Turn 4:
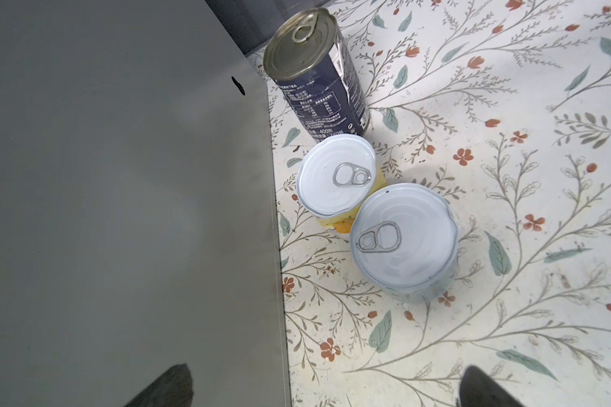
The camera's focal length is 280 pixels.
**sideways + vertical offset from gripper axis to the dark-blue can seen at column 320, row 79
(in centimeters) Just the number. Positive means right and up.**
[0, 9]

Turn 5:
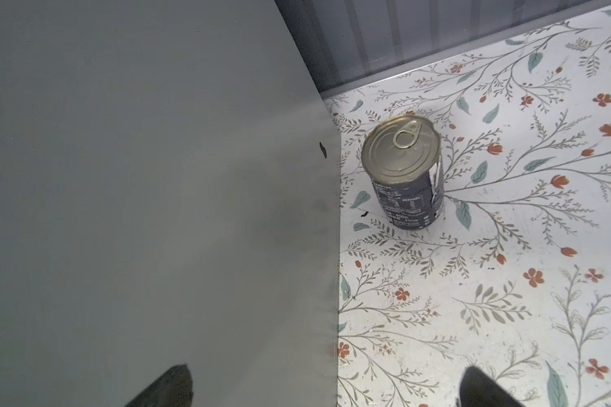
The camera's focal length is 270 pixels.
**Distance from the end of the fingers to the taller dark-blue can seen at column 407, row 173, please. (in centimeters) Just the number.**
20

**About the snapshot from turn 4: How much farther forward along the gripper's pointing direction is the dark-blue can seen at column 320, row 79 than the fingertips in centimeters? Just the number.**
21

